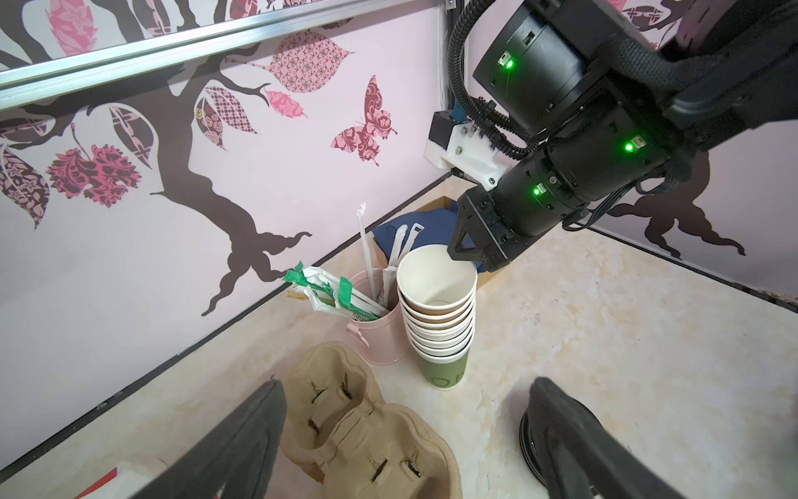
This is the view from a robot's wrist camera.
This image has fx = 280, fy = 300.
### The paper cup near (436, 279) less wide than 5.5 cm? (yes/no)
no

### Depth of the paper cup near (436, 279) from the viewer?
About 0.330 m from the camera.

